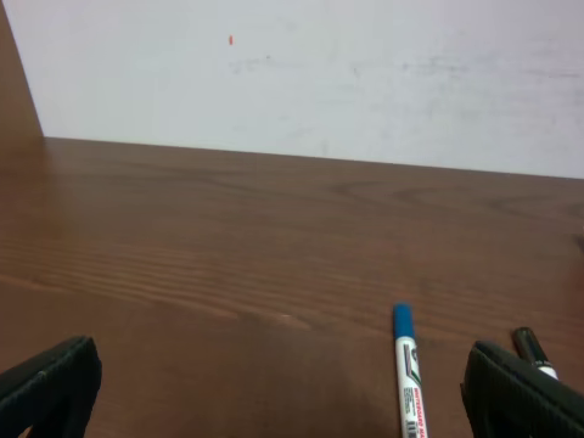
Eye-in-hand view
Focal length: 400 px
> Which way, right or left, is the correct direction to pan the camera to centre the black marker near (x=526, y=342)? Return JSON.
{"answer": "right"}
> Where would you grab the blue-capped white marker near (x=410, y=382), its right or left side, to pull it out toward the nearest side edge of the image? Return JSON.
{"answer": "right"}
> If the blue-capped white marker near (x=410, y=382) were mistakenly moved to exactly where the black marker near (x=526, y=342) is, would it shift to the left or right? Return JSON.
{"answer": "right"}
